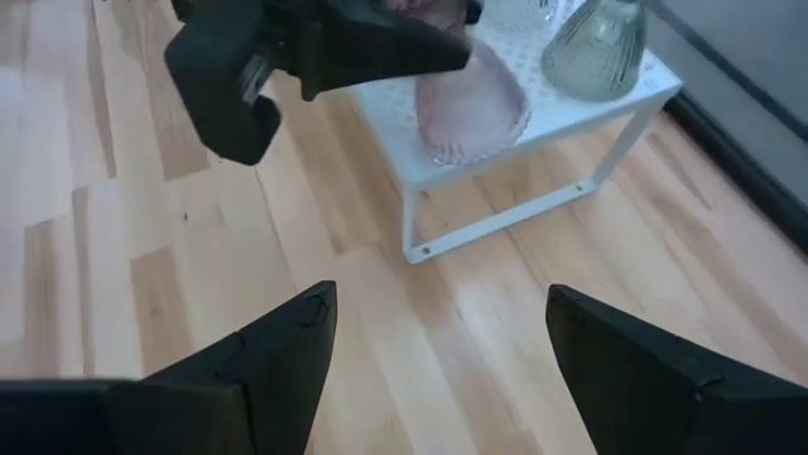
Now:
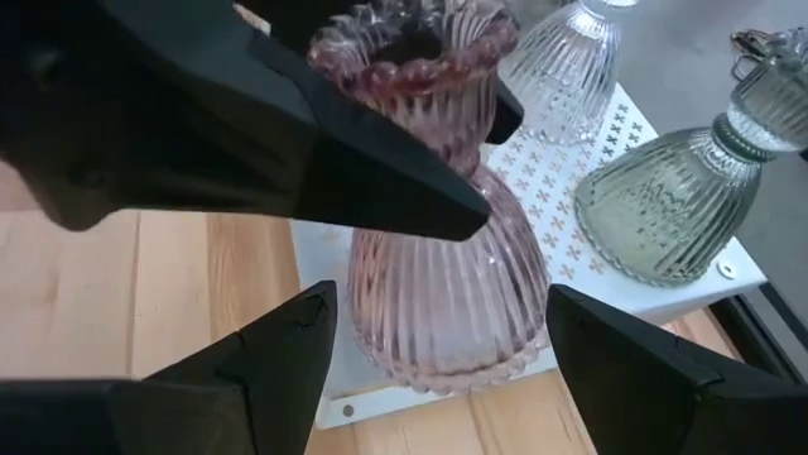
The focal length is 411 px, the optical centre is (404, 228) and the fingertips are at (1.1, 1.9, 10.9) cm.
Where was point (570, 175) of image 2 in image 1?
[536, 48]
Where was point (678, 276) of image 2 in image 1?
[615, 91]
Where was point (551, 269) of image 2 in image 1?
[529, 105]
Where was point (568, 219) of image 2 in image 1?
[538, 75]
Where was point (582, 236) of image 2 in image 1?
[548, 83]
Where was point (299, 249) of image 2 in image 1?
[379, 128]
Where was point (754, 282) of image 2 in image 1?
[674, 86]
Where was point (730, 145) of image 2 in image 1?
out of view
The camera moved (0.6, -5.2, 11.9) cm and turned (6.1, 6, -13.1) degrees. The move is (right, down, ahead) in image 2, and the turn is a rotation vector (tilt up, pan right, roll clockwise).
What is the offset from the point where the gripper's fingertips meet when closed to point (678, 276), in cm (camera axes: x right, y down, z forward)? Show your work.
In image 1: (615, 91)
Lens distortion: small
Without the rotation = (615, 91) rotated by (-6.1, -6, 13.1) degrees = (578, 186)
Shift in x = 578 − 678 = -100 px
Pixels from centre = 578 − 404 = 174 px
Depth = (focal length × move right − pixels from centre × move ahead) ÷ shift = (411 × 0.6 − 174 × 11.9) ÷ (-100) = (246.6 − 2070.6) ÷ (-100) = -1824 ÷ (-100) = 18.2 cm
Right of the camera ≈ 12.3 cm
Down from the camera ≈ 2.1 cm
From the fingertips = (right, down, depth) − fingertips = (12.3, 2.1, 18.2) − (1.1, 1.9, 10.9) = (11.2, 0.2, 7.3) cm
Between the fingers? no
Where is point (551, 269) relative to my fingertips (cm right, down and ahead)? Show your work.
In image 1: (529, 105)
Lens distortion: small
Without the rotation = (529, 105) rotated by (-6.1, -6, 13.1) degrees = (500, 179)
Shift in y = 179 − 269 = -90 px
Pixels from centre = 179 − 228 = -49 px
Depth = (focal length × move down − pixels from centre × move ahead) ÷ shift = (411 × (-5.2) − (-49) × 11.9) ÷ (-90) = (-2137.2 − (-583.1)) ÷ (-90) = -1554.1 ÷ (-90) = 17.3 cm
Right of the camera = (x − centre x) × depth ÷ focal length = (551 − 404) × 17.3 ÷ 411 = 6.2 cm
Down from the camera = (y − centre y) × depth ÷ focal length = (269 − 228) × 17.3 ÷ 411 = 1.7 cm
From the fingertips = (right, down, depth) − fingertips = (6.2, 1.7, 17.3) − (1.1, 1.9, 10.9) = (5.1, -0.2, 6.4) cm
Between the fingers? no
